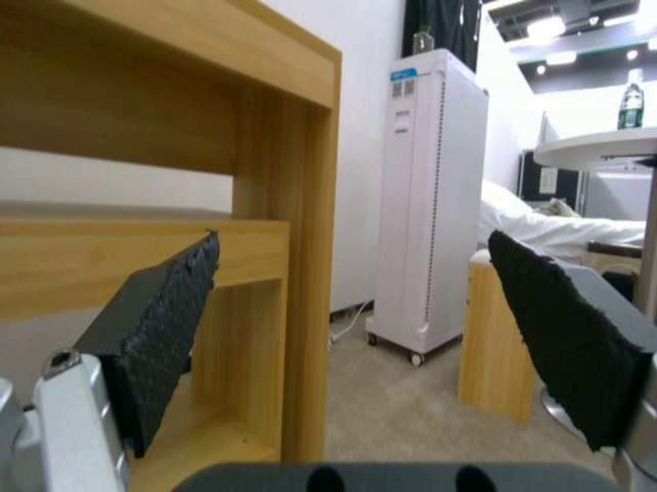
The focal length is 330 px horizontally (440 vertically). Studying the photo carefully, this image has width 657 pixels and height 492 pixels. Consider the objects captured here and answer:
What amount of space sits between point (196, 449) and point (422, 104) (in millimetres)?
1266

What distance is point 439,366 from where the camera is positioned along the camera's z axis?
1.500 meters

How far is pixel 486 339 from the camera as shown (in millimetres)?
1194

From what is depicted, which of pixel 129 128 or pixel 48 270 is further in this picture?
pixel 129 128

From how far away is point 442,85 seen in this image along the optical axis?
1.378 metres

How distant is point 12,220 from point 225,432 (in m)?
0.557

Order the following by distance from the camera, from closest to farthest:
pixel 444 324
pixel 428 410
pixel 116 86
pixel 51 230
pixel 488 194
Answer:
1. pixel 51 230
2. pixel 116 86
3. pixel 428 410
4. pixel 444 324
5. pixel 488 194

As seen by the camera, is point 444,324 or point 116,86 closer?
point 116,86

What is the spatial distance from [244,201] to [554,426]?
116.1 centimetres

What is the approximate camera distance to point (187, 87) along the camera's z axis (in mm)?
796

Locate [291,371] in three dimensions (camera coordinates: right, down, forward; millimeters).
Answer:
(-99, 241, 850)

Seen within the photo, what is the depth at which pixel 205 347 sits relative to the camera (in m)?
0.925

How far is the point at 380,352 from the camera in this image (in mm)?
1596

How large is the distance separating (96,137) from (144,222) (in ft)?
0.941

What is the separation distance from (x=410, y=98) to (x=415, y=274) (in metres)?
0.586

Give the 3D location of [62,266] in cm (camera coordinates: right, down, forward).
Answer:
(-35.9, 2.0, 43.9)

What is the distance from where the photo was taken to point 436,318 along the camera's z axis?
1.542 metres

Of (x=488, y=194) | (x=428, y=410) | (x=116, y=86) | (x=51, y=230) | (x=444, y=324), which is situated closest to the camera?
(x=51, y=230)

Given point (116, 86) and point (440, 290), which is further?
point (440, 290)

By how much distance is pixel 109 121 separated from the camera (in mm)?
688

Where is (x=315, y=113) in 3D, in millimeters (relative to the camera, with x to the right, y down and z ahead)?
(-36, -236, 783)

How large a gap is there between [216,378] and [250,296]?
0.240 meters

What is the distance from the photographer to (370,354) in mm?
1569
